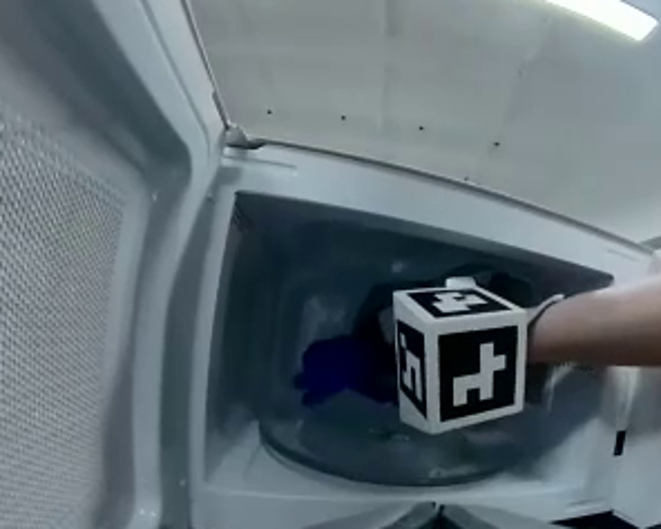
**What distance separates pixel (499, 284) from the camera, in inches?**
roughly 10.3 in

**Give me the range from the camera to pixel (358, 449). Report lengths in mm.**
roughly 263 mm

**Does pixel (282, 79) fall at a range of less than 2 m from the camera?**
no

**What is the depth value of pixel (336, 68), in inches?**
roughly 151.4 in

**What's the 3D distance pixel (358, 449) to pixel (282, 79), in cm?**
roughly 468.4 cm

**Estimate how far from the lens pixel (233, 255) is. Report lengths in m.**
roughly 0.225 m

